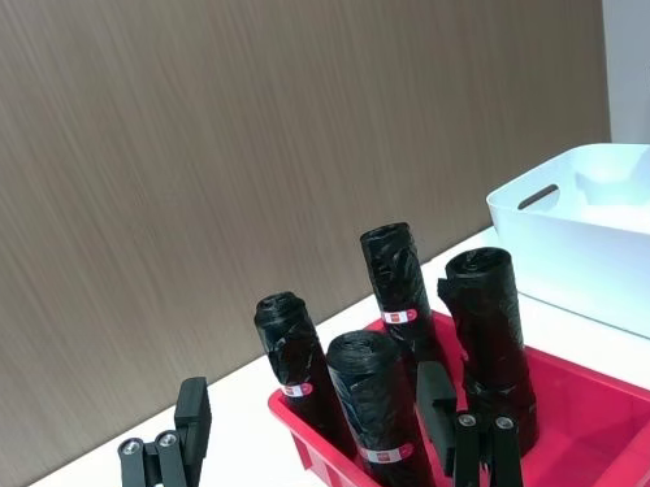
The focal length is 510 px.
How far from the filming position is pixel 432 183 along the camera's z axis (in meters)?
0.707

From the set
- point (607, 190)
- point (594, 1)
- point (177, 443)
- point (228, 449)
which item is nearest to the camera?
point (177, 443)

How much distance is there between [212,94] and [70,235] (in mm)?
205

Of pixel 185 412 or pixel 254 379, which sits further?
pixel 254 379

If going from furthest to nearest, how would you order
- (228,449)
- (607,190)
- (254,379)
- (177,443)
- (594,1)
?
(594,1) → (607,190) → (254,379) → (228,449) → (177,443)

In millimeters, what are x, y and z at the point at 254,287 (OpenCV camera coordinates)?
(-84, 52, 608)

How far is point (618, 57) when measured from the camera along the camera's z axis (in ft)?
2.615

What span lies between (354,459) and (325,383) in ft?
0.245

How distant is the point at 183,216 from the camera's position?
546 mm

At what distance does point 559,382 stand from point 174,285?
1.248 feet

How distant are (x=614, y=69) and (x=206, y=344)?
0.738 m

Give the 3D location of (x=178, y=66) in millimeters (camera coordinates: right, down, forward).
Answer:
(-149, -180, 507)

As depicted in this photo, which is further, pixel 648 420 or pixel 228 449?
pixel 228 449

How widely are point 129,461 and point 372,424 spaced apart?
0.626ft

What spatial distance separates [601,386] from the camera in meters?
0.366

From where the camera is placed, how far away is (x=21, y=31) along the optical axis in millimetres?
432

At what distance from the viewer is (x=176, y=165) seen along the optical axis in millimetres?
529

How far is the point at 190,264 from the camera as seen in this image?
0.561 metres

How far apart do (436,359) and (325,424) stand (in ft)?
0.388

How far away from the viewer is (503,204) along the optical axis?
0.597m

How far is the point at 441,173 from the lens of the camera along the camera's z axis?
27.96 inches

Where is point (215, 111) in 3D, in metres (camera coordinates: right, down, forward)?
(-0.117, -0.142, 0.536)
